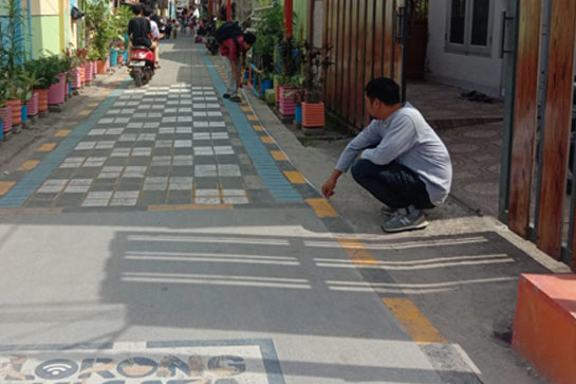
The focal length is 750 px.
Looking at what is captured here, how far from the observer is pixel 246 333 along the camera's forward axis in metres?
4.07

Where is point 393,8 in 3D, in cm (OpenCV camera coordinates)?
(119, -206, 849)

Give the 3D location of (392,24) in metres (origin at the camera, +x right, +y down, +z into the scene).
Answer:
(1.18, -1.89, 8.53)

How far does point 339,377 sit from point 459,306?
1276 mm

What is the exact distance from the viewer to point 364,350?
154 inches

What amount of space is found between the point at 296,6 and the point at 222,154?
579 centimetres

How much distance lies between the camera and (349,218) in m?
6.49

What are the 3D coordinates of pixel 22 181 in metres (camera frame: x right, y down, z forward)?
(-2.72, -0.11, 7.67)

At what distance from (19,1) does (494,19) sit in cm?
754

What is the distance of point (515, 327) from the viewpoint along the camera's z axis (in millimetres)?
3958

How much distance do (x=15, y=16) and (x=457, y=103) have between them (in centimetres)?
688

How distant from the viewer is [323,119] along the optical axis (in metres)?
10.8

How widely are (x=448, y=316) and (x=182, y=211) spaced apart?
9.54 feet

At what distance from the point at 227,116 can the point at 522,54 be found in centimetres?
761

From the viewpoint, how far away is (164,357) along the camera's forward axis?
12.3ft

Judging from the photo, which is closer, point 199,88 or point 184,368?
point 184,368

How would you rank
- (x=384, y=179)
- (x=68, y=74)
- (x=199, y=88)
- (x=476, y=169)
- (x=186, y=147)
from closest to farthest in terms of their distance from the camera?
(x=384, y=179), (x=476, y=169), (x=186, y=147), (x=68, y=74), (x=199, y=88)

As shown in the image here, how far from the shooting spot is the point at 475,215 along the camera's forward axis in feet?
21.2

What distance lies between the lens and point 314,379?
3578 millimetres

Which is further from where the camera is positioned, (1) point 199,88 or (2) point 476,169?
(1) point 199,88

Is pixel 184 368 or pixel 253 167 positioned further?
pixel 253 167

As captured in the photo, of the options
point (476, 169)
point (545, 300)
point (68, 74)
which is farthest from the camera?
point (68, 74)

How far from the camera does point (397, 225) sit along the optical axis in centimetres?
605
